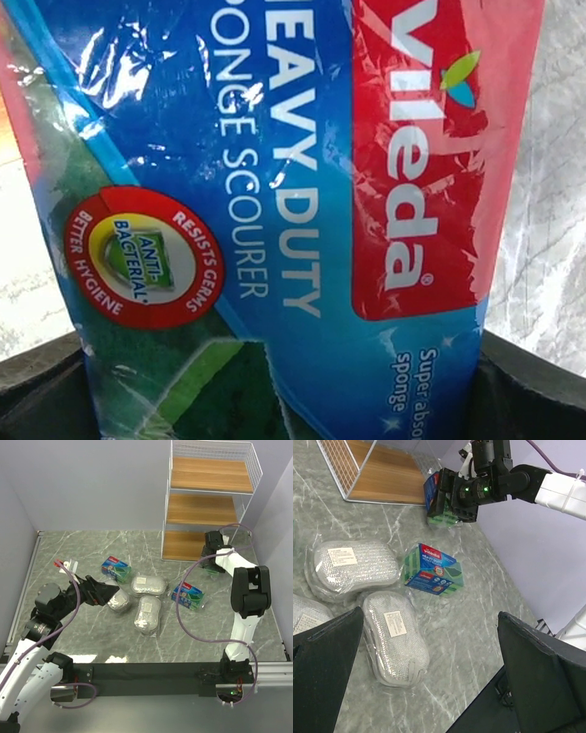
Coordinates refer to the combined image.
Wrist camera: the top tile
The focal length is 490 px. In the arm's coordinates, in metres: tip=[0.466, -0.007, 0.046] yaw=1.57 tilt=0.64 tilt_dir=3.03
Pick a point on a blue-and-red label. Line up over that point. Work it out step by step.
Blue-and-red label: at (276, 187)
Spot straight below the gripper: (291, 295)
Gap right in the image: about -0.004 m
Gap up in the image: about 0.043 m
Image right, in the arm's axes = (cos(yaw), sin(yaw)) = (cos(1.57), sin(1.57)) = (0.001, 1.000)
Image up, in the arm's axes = (-sin(yaw), cos(yaw)) = (-1.000, 0.001)
Move = gap right * image right + gap up * image up = -0.004 * (0.001, 1.000) + 0.043 * (-1.000, 0.001) = (-0.043, -0.004) m
Goal = tip + move = (0.466, -0.007) + (-0.043, -0.004) = (0.423, -0.011) m
Length of the move = sqrt((-0.043)^2 + (-0.004)^2) = 0.043 m
Lined up before moving (within 0.02 m)? 0.043 >= 0.02, so no
